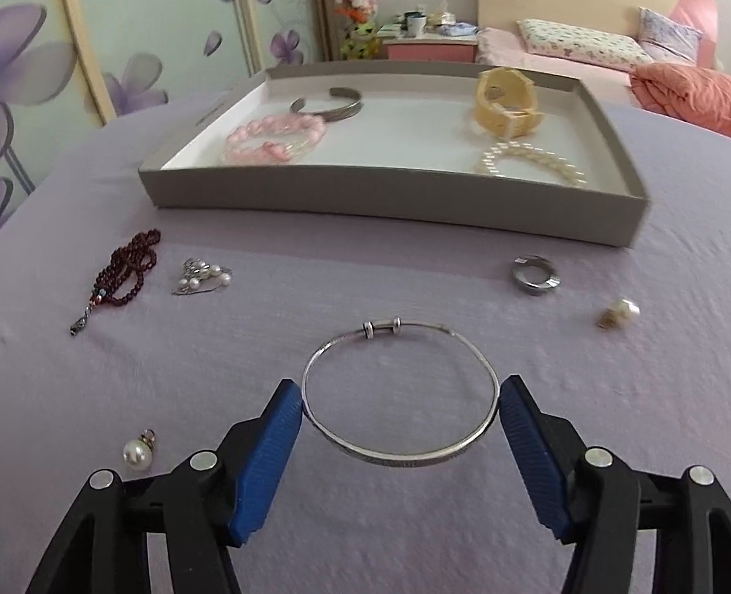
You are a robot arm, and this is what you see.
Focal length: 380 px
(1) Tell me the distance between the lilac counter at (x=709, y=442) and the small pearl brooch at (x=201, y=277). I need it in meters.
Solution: I get 0.262m.
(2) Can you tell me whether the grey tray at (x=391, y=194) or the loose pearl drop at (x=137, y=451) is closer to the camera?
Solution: That would be the loose pearl drop.
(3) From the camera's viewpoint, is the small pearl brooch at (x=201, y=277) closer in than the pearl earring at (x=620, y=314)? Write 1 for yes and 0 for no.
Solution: 0
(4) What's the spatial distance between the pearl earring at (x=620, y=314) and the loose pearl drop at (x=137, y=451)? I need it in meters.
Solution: Roughly 0.218m in a straight line.
